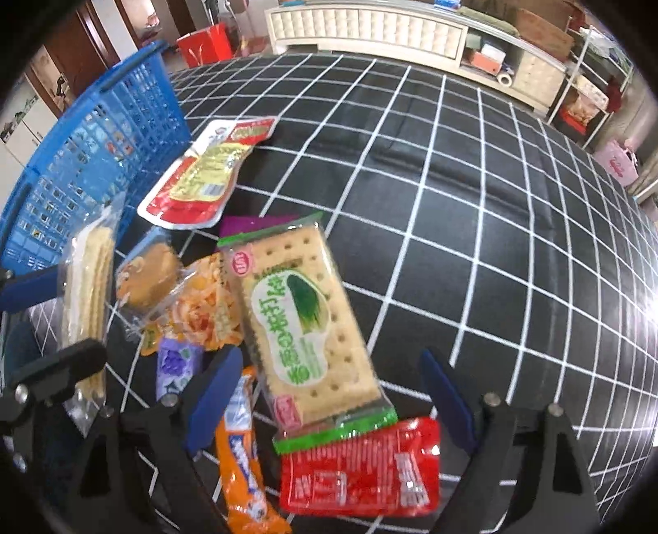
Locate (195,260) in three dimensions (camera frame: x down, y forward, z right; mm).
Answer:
(-15, 169, -101)

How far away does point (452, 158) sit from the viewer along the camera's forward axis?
18.5 centimetres

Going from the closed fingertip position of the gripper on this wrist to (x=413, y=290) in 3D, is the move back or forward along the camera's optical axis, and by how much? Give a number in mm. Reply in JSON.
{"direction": "forward", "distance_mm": 21}

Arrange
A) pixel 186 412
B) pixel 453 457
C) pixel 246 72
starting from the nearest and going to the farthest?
pixel 186 412, pixel 453 457, pixel 246 72

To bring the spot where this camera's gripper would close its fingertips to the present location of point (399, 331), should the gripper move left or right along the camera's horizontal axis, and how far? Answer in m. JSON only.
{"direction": "right", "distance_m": 0.040}

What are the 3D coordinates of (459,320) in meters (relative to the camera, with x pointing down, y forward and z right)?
(0.026, 0.142, 0.081)

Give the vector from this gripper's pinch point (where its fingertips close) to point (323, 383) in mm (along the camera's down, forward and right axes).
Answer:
(17, -7, -5)

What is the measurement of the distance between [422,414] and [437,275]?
3.44 inches

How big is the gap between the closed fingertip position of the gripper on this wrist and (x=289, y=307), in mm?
32

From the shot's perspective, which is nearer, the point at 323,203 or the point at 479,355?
the point at 479,355

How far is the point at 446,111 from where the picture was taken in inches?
8.25

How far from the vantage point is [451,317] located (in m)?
0.143

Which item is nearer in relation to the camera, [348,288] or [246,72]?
[348,288]

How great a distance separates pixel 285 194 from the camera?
18.1 cm

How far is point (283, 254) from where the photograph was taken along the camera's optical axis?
14.1cm

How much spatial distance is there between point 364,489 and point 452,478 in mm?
59

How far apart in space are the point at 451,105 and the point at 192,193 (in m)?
0.289

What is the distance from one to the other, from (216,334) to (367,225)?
0.401 feet

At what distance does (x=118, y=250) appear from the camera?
0.597 ft

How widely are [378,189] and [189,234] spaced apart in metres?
0.152

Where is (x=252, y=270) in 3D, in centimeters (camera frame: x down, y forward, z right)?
(-0.5, 13.7, -4.4)

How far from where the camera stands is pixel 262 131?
0.203 metres

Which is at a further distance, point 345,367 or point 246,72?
point 246,72

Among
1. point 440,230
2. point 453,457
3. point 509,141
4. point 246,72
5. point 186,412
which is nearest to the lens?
point 186,412

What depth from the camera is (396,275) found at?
15.5 centimetres

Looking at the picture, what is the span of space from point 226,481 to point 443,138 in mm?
310

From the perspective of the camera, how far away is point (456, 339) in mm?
138
